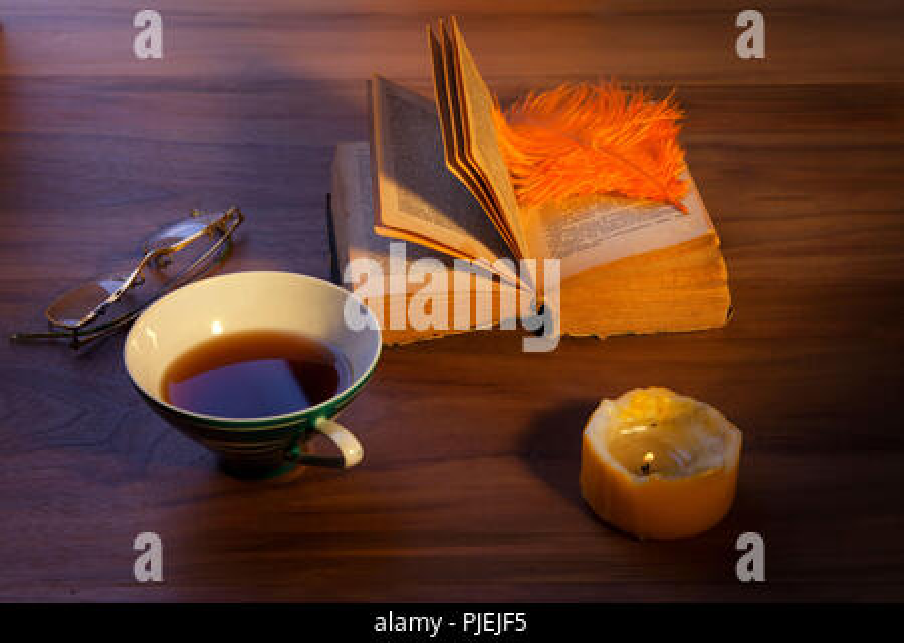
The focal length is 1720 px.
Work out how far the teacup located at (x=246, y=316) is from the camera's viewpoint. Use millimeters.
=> 728 mm
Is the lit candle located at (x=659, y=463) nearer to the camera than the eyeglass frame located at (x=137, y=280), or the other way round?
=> The lit candle
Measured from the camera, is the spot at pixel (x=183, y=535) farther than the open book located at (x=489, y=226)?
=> No
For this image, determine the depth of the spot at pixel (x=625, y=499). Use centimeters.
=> 67 cm
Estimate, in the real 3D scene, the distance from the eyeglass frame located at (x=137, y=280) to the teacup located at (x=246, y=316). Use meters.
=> 0.09 m
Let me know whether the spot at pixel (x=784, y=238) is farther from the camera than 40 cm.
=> Yes
